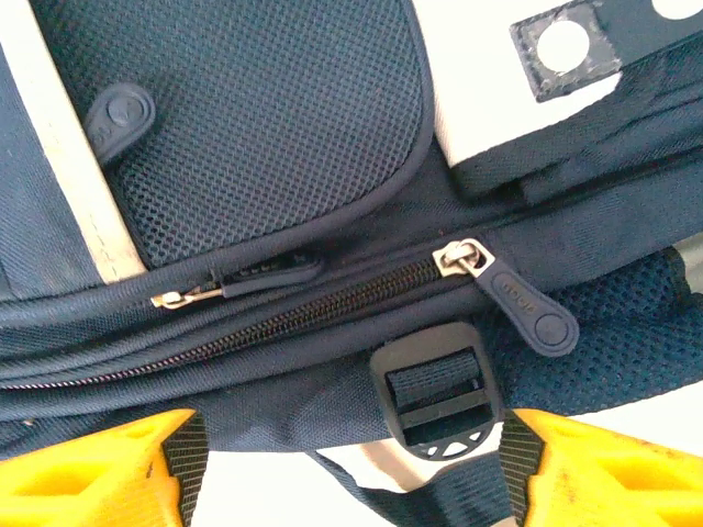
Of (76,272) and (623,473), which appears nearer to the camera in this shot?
(623,473)

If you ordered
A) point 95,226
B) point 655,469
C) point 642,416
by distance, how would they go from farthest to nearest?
point 642,416 > point 95,226 > point 655,469

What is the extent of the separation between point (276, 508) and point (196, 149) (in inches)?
6.53

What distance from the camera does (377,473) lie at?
0.613 ft

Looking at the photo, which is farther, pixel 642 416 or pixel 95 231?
pixel 642 416

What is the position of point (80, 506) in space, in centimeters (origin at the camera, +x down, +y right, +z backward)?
(3.2, -3.6, -5.7)

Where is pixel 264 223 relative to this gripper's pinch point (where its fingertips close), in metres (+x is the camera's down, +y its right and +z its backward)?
(-0.047, -0.024, -0.020)

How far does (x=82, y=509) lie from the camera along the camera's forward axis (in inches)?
2.21

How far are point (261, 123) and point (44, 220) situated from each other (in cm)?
5.7

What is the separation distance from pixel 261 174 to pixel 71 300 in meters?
0.055

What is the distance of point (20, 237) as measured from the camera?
0.339 ft

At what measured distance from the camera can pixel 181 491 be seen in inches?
3.24

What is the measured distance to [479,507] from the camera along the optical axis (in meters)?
0.175

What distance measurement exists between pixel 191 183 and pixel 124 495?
0.241 ft

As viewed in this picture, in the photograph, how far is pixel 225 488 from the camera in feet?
0.670

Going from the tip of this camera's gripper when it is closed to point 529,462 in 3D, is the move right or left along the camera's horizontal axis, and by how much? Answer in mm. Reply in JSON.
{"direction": "right", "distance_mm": 33}

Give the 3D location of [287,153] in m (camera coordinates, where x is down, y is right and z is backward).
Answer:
(-0.030, -0.017, -0.114)

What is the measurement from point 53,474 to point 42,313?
5.0cm

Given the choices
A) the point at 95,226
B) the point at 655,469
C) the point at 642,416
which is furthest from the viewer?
the point at 642,416

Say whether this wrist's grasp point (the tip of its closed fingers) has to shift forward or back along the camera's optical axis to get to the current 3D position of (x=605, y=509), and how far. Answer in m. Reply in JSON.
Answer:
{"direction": "back", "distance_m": 0.036}

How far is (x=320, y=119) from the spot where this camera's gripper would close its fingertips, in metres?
0.078

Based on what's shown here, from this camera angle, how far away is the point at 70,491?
0.235ft

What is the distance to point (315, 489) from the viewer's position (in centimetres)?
19.4

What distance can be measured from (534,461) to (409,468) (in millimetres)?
118

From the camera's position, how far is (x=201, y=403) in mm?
150

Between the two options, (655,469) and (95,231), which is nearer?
(655,469)

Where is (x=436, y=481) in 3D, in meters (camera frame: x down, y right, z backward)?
(0.090, 0.036, -0.181)
